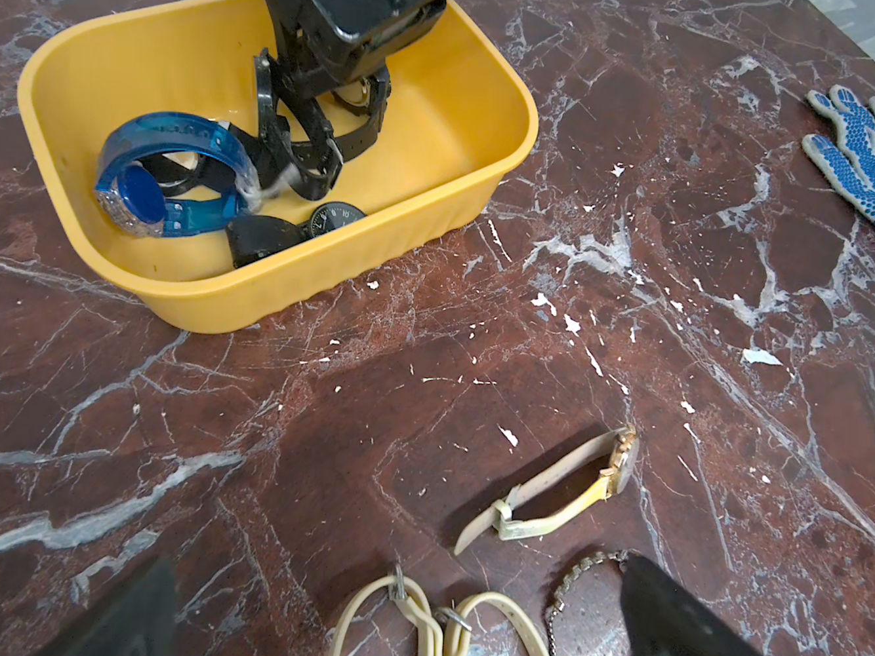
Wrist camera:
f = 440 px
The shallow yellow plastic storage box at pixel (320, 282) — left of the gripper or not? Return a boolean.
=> true
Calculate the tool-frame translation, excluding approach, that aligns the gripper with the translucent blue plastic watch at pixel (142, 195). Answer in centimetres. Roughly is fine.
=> 14cm to the left and 4cm up
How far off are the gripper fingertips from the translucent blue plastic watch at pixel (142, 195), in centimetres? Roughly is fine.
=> about 23cm
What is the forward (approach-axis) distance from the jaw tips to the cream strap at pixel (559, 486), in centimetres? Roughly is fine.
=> about 11cm
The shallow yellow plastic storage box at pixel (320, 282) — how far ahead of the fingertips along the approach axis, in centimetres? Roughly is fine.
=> about 16cm
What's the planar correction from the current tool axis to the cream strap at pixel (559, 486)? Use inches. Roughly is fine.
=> 3in to the right and 3in down
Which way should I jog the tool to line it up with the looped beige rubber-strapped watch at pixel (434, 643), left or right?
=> right
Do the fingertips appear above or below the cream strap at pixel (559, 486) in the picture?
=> below
